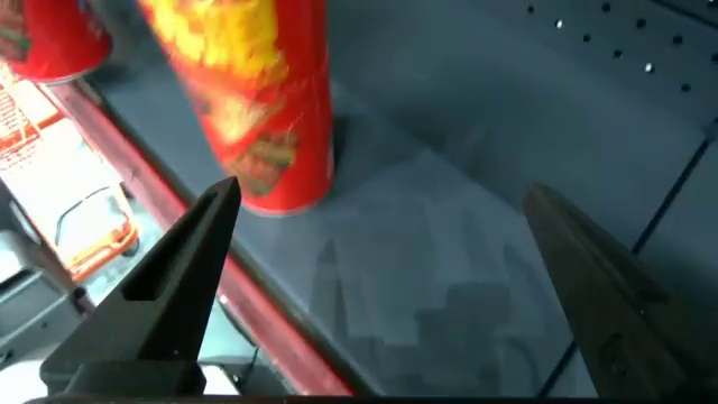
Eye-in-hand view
(1) How far is point <457, 45> away from point <616, 77>?
A. 242mm
B. 70mm
C. 130mm
D. 451mm
Solution: C
(2) Find the depth of point <355, 30>.
A. 177mm
B. 330mm
Solution: B
(3) the depth at point <457, 45>?
A. 46mm
B. 168mm
C. 321mm
D. 88mm
Solution: C
(4) please estimate depth for point <638, 274>
A. 81mm
B. 37mm
Solution: A
(5) What's the range from the camera to point <233, 89>?
A. 137mm
B. 964mm
C. 262mm
D. 503mm
Solution: A
